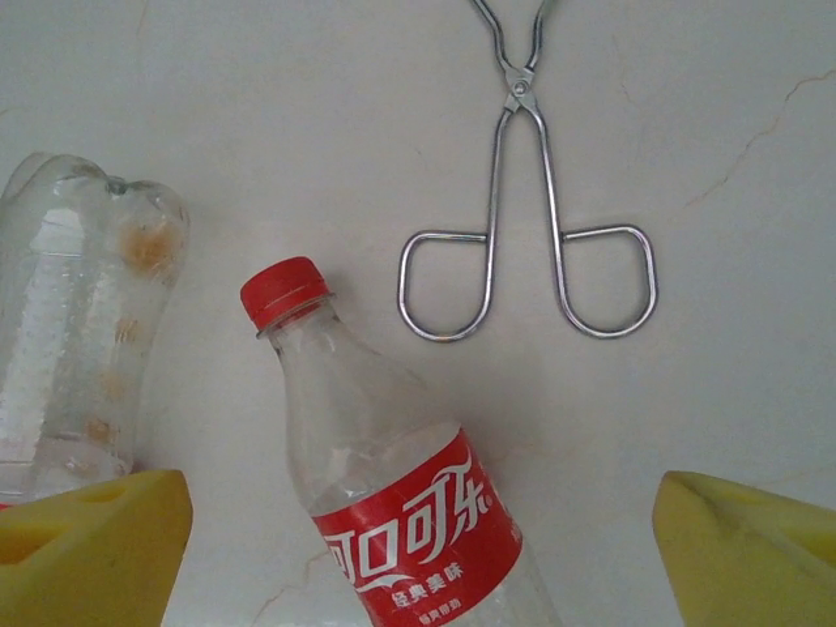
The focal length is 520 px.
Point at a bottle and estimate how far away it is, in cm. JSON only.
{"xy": [396, 490], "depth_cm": 15.8}
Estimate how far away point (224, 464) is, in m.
0.22
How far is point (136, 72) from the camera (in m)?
0.23
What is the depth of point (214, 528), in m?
0.22
